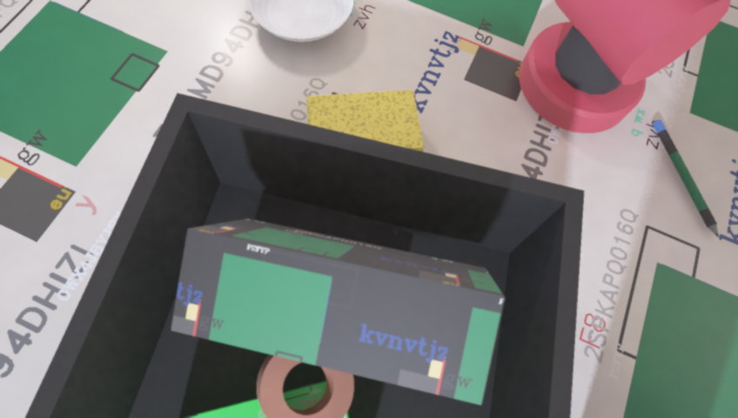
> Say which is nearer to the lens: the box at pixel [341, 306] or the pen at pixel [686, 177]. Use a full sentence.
In the depth comparison of the box at pixel [341, 306] and the pen at pixel [686, 177], the closer one is the box.
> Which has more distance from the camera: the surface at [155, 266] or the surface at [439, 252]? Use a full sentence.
Comparing the surface at [155, 266] and the surface at [439, 252], the more distant object is the surface at [439, 252].
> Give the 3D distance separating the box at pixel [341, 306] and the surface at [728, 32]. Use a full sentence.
The Euclidean distance from the box at pixel [341, 306] to the surface at [728, 32] measures 60.2 centimeters.
